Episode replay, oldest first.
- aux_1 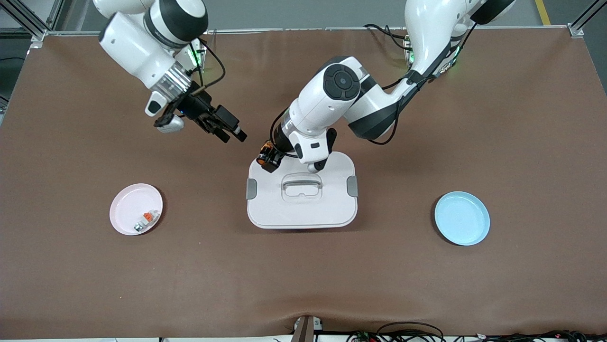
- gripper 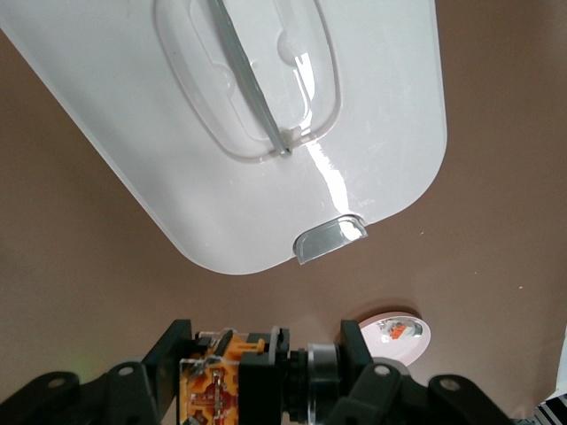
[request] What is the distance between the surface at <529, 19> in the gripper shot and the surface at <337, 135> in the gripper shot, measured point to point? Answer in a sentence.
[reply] The vector from the surface at <529, 19> in the gripper shot to the surface at <337, 135> in the gripper shot has a length of 31.0 centimetres.
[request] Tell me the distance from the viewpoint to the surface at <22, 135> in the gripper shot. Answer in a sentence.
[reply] In camera coordinates, the surface at <22, 135> in the gripper shot has a depth of 35.1 centimetres.
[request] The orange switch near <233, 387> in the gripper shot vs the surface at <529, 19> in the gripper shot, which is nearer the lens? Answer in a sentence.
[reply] In the depth comparison of the orange switch near <233, 387> in the gripper shot and the surface at <529, 19> in the gripper shot, the closer one is the orange switch near <233, 387> in the gripper shot.
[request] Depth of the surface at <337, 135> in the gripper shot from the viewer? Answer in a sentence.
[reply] The distance between the lens and the surface at <337, 135> in the gripper shot is 24.7 centimetres.
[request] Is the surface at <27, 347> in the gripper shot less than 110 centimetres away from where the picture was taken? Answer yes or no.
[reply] Yes
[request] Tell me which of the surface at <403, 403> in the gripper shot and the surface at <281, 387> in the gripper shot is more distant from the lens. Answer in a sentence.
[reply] Checking the surface at <403, 403> in the gripper shot against the surface at <281, 387> in the gripper shot, the farther from the camera turns out to be the surface at <281, 387> in the gripper shot.
